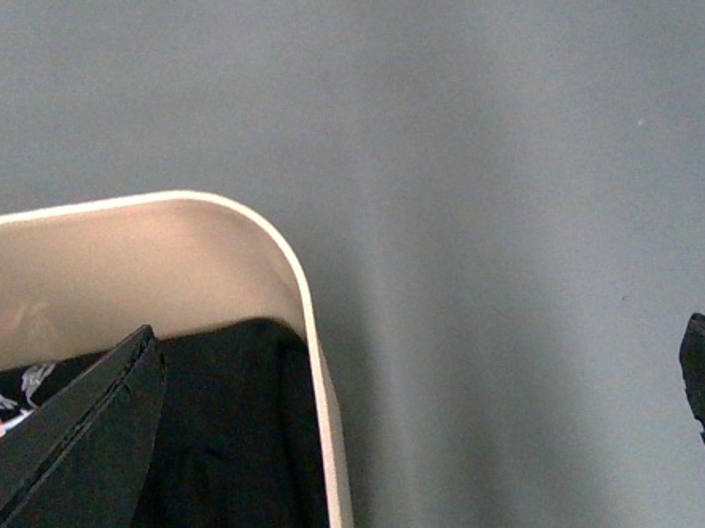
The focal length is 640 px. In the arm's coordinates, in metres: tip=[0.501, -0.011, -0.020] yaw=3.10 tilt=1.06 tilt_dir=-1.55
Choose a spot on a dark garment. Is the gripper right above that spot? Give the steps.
Dark garment: at (233, 496)
Where the gripper would land: (419, 508)
Gap right in the image ≈ -0.089 m
Gap up in the image ≈ -0.004 m
Image right, in the arm's axes = (cos(yaw), sin(yaw)) = (cos(3.10), sin(3.10)) = (-0.999, 0.042)
Image up, in the arm's axes = (-sin(yaw), cos(yaw)) = (-0.042, -0.999)
Move = gap right × image right + gap up × image up = -0.089 × (-0.999, 0.042) + (-0.004) × (-0.042, -0.999) = (0.089, 0.000) m
New position = tip + move = (0.501, -0.011) + (0.089, 0.000) = (0.590, -0.011) m
Distance to move = √(0.089² + 0.000²) = 0.089 m
Lined up (within 0.02 m)? 0.089 ≥ 0.02, so no
